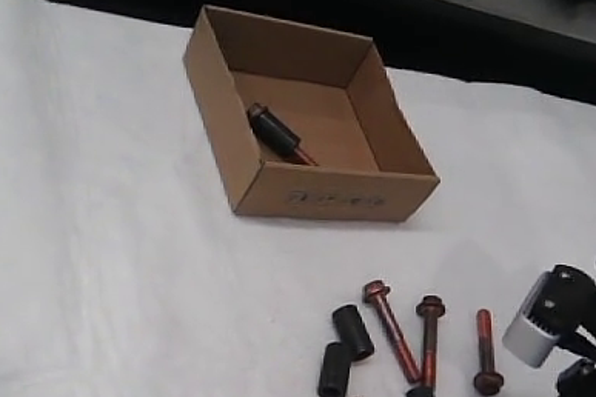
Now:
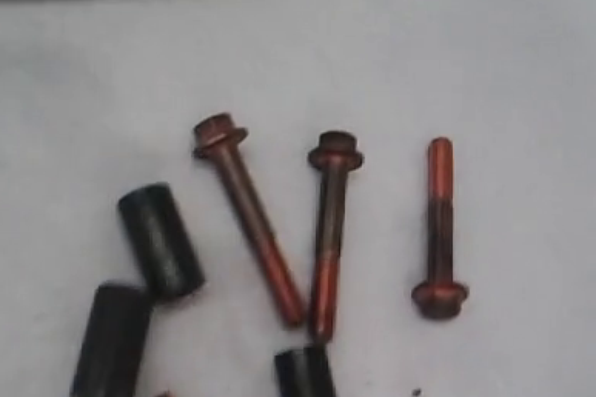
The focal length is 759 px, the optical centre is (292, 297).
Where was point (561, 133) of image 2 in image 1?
hidden
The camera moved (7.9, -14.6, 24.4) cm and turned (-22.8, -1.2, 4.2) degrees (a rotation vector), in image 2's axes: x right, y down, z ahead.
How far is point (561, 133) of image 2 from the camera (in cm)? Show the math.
Match in image 1: hidden, so can't triangulate
Depth by eye ≈ 29.5 cm
